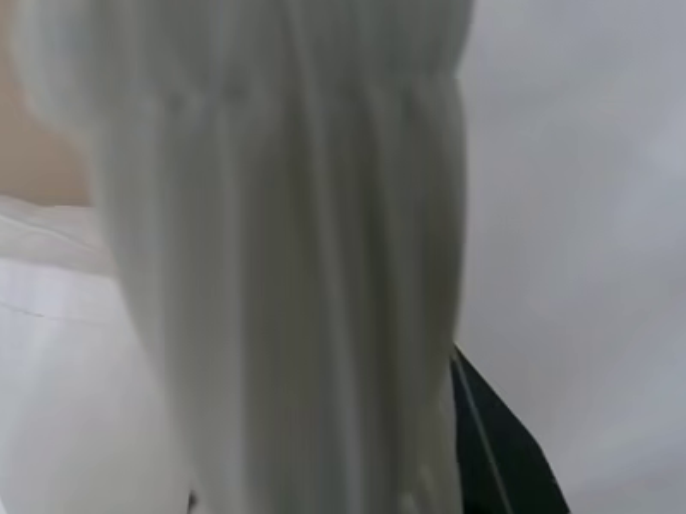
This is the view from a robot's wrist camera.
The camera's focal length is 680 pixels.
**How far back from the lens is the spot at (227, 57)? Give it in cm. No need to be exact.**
Approx. 6 centimeters

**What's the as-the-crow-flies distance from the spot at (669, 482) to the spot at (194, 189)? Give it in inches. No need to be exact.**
Approx. 5 inches

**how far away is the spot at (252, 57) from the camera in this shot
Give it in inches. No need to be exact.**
Approx. 2 inches

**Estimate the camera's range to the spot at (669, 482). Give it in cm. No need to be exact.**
Approx. 15 centimeters

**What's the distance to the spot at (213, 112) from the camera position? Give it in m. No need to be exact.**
Approx. 0.06 meters

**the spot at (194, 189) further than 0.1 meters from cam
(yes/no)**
No

